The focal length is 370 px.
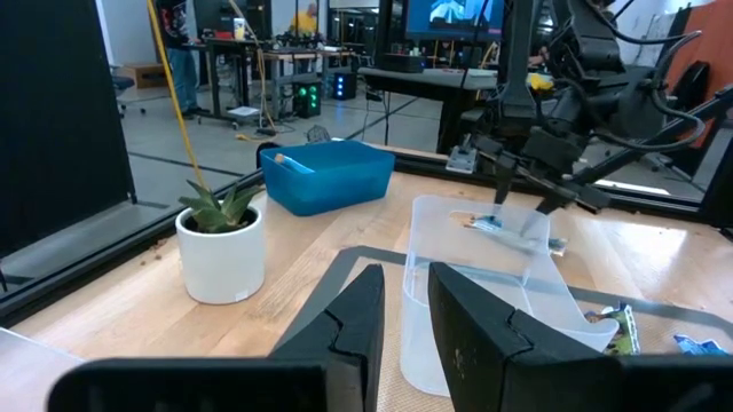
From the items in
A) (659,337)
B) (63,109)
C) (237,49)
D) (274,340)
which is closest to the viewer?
(274,340)

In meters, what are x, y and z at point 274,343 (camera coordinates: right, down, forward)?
(-0.080, 0.112, 0.309)

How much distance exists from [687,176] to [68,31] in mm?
4255

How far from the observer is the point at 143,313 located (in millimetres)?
330

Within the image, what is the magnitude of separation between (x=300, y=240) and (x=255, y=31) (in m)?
3.487

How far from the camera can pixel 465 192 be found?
2.177 feet

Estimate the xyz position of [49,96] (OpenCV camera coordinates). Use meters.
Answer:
(-1.380, -0.488, 1.582)

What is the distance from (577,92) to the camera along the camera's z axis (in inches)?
17.42

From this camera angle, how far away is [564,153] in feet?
1.386

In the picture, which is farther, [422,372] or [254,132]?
[254,132]

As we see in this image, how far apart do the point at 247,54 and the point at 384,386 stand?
371.5 cm

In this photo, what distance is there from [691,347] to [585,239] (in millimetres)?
229

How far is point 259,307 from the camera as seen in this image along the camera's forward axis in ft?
1.148

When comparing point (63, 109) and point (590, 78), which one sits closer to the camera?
point (590, 78)

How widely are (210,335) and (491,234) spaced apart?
0.301 metres

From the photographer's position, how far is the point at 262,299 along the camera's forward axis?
14.21 inches

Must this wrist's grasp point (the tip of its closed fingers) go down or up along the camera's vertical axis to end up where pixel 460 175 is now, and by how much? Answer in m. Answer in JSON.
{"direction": "up", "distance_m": 0.084}

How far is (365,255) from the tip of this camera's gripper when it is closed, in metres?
0.339

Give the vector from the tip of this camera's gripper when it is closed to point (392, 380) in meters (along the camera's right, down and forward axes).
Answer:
(0.007, 0.112, 0.174)

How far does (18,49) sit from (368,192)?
1.750 m

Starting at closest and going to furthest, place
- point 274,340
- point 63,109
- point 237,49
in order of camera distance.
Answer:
1. point 274,340
2. point 63,109
3. point 237,49

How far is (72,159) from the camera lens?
171.8 cm

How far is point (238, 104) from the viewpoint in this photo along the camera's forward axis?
148.60 inches

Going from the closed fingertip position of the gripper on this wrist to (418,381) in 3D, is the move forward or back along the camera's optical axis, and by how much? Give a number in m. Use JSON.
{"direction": "forward", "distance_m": 0.170}

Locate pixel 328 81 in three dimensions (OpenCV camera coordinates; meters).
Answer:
(-0.458, -1.411, 4.080)

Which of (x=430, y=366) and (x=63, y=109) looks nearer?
(x=430, y=366)

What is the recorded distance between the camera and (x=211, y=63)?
3.459 metres
